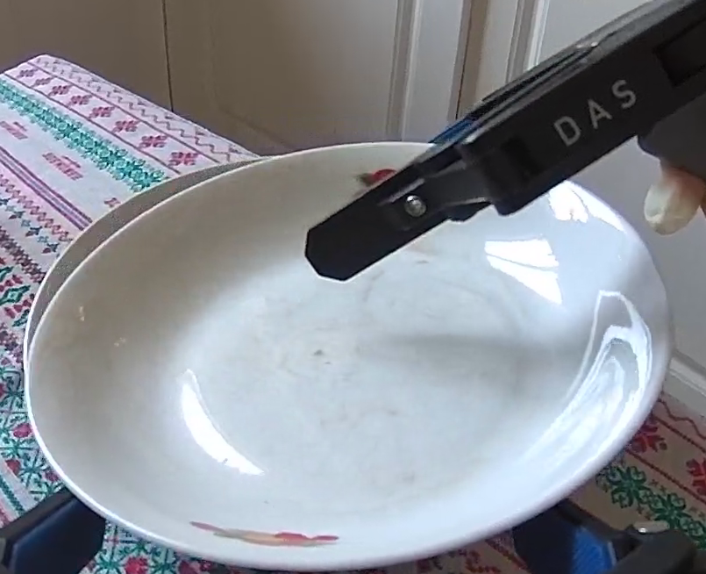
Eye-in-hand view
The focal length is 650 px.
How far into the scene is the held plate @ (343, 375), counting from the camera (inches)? 7 in
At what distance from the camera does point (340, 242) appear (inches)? 7 in
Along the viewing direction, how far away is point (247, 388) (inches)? 7 in
